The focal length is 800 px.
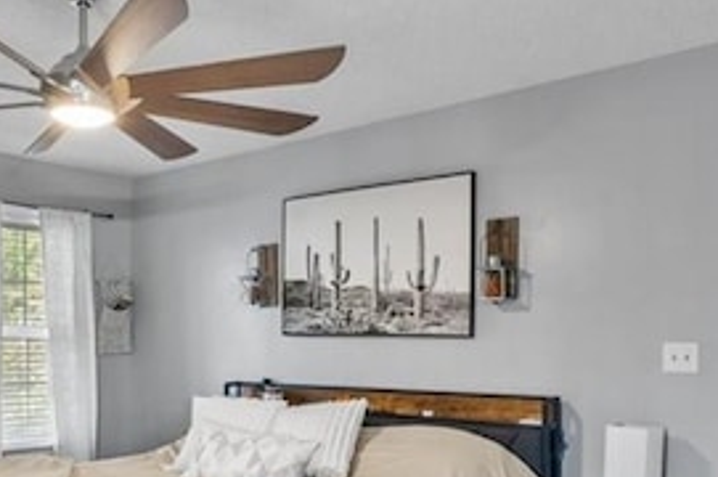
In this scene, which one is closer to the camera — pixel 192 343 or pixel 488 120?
pixel 488 120

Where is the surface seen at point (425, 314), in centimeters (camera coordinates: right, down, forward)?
(32, 40, 424)

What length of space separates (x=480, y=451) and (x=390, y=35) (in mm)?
1760

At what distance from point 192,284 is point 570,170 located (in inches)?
99.8

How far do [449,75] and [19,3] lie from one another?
190cm

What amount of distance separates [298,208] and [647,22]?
81.7 inches

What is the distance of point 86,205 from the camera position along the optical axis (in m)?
5.39

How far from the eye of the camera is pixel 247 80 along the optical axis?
2.40 metres

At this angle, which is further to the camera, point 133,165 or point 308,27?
point 133,165

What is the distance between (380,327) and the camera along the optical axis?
14.4 feet

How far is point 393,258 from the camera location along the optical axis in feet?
14.4

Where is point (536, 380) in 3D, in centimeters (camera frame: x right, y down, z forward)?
(81, 68, 392)

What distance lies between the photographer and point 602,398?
374 centimetres

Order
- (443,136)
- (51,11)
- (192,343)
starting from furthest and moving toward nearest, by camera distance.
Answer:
1. (192,343)
2. (443,136)
3. (51,11)

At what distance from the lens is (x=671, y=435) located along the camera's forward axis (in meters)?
3.57

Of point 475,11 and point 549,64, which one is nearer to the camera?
point 475,11

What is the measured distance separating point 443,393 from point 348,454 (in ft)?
2.55

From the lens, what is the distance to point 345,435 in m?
3.58

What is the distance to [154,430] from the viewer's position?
17.6 ft

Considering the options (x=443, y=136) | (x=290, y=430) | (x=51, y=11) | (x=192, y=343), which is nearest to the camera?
(x=51, y=11)

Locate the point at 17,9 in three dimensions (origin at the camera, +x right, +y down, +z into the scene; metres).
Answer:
(-1.23, -0.82, 2.84)

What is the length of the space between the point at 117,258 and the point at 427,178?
8.02ft

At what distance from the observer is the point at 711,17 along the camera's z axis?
133 inches
